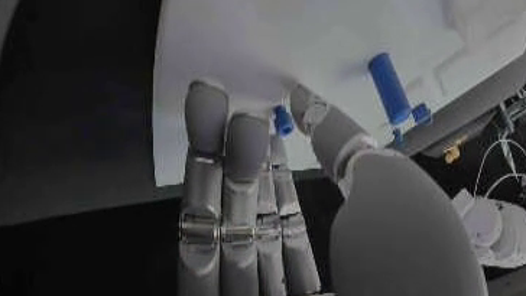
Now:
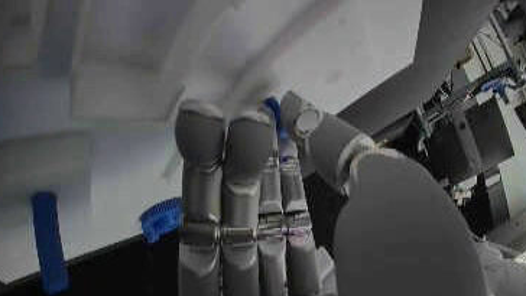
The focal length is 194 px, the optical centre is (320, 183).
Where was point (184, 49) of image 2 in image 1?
[471, 24]
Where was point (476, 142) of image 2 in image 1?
out of view
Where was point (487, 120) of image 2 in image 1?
out of view
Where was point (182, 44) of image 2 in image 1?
[473, 21]
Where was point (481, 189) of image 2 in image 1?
out of view
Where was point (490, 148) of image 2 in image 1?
out of view
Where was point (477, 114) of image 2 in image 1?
out of view
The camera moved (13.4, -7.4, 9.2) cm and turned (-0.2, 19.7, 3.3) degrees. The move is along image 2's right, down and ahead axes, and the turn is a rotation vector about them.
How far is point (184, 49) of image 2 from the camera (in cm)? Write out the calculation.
In image 1: (471, 24)
Lens distortion: too large to triangulate
Depth ≈ 6.1 cm
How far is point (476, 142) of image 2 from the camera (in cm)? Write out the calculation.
In image 1: out of view, so can't triangulate
Depth ≈ 85.0 cm
